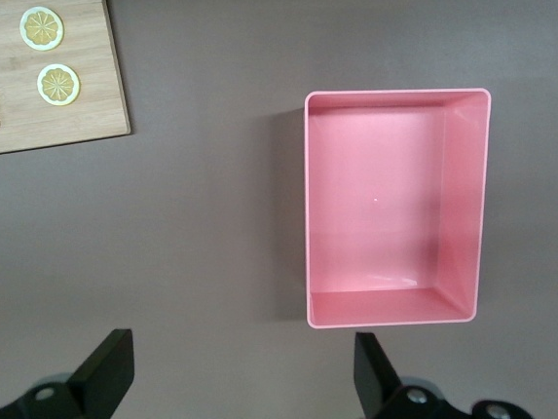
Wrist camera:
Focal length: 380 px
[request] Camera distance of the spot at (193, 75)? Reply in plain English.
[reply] The spot at (193, 75) has a depth from the camera of 21.9 in.
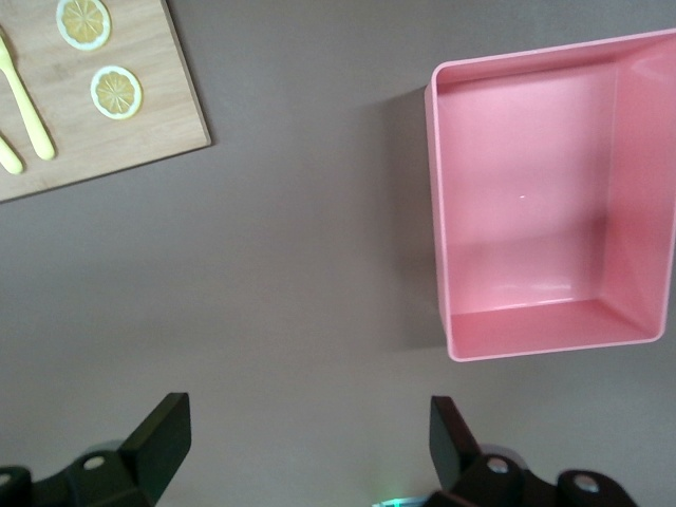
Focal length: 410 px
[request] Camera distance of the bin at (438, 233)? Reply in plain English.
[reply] The bin at (438, 233) has a depth from the camera of 18.6 in.
